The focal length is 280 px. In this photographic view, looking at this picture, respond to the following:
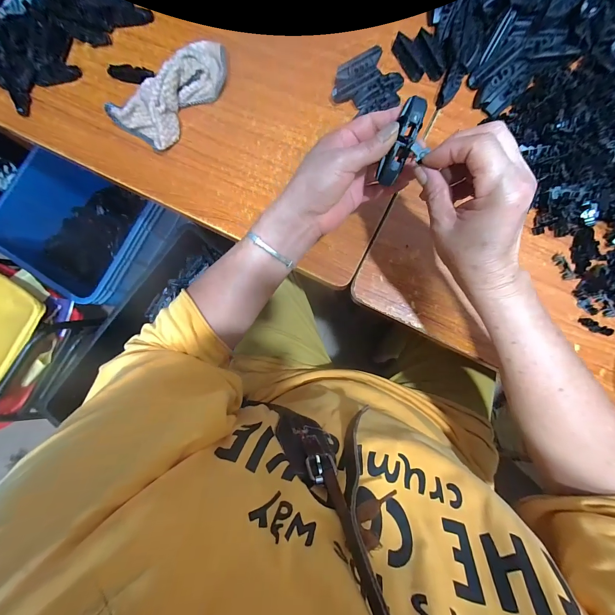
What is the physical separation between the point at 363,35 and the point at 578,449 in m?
0.573

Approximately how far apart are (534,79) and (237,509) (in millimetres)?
594

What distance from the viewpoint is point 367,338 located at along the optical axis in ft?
2.802

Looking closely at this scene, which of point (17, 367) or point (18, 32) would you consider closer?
point (18, 32)

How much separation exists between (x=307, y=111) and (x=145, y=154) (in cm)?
25.1

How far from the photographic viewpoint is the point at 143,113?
42.0 cm

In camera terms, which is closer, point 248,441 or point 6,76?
point 248,441

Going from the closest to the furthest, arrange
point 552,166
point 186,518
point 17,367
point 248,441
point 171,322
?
point 186,518 < point 248,441 < point 171,322 < point 552,166 < point 17,367

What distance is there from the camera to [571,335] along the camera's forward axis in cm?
34.5

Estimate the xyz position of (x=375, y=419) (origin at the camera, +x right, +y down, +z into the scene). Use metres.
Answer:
(0.072, 0.120, 0.302)

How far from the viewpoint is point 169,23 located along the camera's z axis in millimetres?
465

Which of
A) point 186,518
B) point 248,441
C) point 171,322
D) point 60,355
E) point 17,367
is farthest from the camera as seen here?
point 60,355

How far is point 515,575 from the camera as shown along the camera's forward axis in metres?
0.180

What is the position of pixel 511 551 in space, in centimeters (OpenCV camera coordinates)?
(13.9, 16.6, 19.2)

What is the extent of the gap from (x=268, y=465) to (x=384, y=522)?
9.7cm

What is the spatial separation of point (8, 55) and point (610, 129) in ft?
2.924

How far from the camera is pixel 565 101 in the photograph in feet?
1.138

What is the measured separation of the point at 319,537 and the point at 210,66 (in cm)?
57.5

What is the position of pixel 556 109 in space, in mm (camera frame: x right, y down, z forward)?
(299, -239, 340)

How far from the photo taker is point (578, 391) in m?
0.229

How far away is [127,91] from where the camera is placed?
453 millimetres

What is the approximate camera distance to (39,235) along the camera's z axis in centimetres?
87.7
